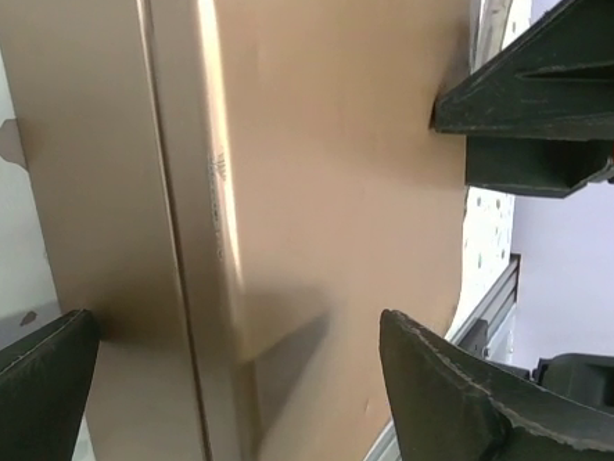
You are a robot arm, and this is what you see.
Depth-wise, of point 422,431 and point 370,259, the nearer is point 422,431.
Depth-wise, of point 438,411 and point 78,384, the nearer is point 438,411.
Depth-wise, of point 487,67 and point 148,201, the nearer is point 148,201.
